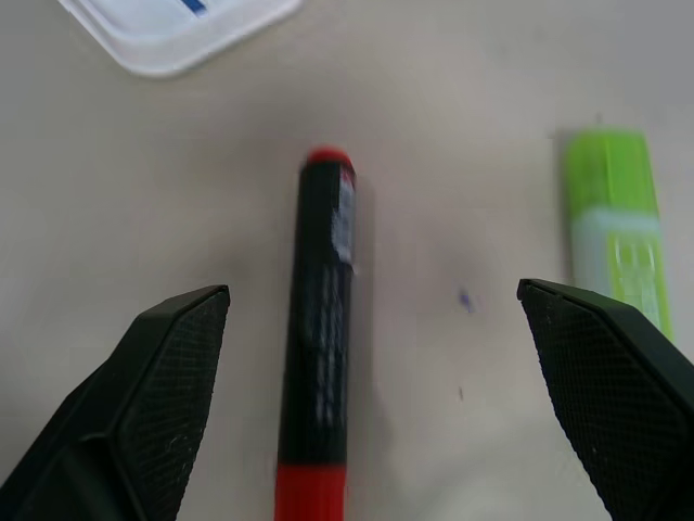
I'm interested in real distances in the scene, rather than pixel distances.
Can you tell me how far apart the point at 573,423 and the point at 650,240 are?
9.7 cm

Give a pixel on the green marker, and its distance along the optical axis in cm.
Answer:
(615,233), 14.6 cm

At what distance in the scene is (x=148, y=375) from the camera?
63mm

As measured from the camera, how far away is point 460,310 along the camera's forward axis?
14.2 cm

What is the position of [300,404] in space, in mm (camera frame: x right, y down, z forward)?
(-12, 41, 123)

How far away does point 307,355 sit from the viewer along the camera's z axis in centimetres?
12.7

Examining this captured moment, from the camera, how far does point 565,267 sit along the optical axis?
0.500 ft

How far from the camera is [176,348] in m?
0.071

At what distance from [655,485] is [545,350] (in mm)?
33

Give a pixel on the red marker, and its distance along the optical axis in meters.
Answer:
[320, 327], 0.131 meters

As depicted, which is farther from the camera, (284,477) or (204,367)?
(284,477)

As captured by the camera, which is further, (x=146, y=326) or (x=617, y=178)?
(x=617, y=178)

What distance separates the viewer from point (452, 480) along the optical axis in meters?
0.123

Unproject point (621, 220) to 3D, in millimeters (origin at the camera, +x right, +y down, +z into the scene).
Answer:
(98, -14, 147)

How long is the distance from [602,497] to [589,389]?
17 mm

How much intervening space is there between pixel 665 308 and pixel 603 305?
0.090 metres

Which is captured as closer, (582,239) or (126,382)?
(126,382)

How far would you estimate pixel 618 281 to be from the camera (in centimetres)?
14.1

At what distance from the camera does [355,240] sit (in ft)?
0.501
